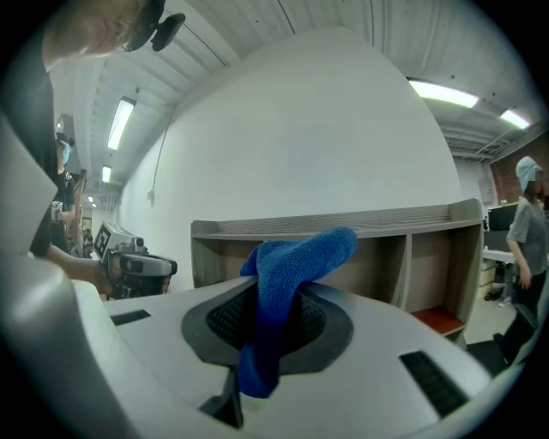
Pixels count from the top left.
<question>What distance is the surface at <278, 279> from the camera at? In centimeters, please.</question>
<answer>8.2cm</answer>
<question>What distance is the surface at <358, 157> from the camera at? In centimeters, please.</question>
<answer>34.9cm</answer>
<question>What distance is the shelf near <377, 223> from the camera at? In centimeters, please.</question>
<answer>30.4cm</answer>
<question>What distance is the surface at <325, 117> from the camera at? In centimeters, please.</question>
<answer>40.1cm</answer>
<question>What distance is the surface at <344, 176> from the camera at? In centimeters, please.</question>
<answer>36.7cm</answer>
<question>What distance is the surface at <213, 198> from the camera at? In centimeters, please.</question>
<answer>60.2cm</answer>
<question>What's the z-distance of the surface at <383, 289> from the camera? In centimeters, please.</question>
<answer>26.6cm</answer>
